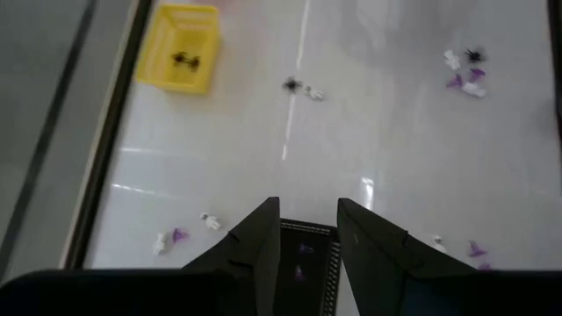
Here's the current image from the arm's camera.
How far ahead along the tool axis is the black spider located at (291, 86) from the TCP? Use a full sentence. For the fingertips to be even with the black spider located at (291, 86), the arm must advance 40.9 centimeters.
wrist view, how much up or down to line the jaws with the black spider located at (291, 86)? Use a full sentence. In the gripper frame, the vertical correction needed to align with the black spider located at (291, 86) is 0.8 centimeters up.
